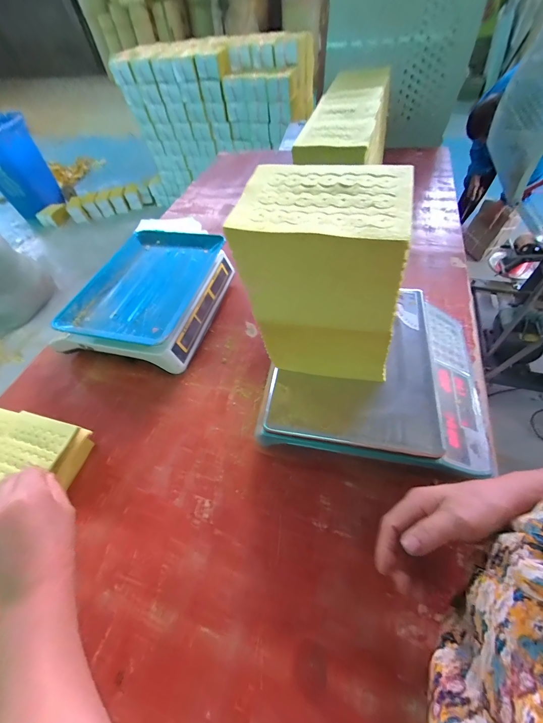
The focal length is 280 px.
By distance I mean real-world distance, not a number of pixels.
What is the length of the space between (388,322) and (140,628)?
0.48 meters

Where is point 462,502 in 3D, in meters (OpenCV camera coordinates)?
(0.189, 0.140, 0.280)

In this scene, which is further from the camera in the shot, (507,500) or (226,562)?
(226,562)

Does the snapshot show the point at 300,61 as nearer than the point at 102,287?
No

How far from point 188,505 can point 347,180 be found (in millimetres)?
467

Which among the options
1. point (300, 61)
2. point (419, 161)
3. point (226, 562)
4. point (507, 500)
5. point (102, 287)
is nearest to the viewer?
point (507, 500)

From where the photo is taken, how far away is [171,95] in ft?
6.04

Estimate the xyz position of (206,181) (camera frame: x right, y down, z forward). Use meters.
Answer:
(-0.242, -0.668, 1.049)

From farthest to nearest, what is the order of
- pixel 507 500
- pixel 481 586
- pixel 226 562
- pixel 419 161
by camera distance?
pixel 419 161 → pixel 226 562 → pixel 507 500 → pixel 481 586

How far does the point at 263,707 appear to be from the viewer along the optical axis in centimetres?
31.0

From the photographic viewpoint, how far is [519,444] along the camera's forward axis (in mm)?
1314

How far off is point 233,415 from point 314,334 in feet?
0.79

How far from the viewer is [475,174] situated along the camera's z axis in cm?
200.8

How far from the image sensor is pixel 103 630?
35.4 cm

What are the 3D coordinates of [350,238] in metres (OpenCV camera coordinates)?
(0.065, -0.102, 0.233)

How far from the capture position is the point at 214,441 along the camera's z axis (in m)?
0.48

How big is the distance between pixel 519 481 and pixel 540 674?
17.5cm

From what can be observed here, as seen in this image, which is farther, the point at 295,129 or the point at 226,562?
the point at 295,129

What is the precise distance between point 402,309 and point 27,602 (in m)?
0.56

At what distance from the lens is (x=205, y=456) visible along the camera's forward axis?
0.47 metres

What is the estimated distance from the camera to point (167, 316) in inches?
20.75

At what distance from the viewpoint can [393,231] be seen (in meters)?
0.23

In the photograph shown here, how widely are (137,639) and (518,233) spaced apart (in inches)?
102.65
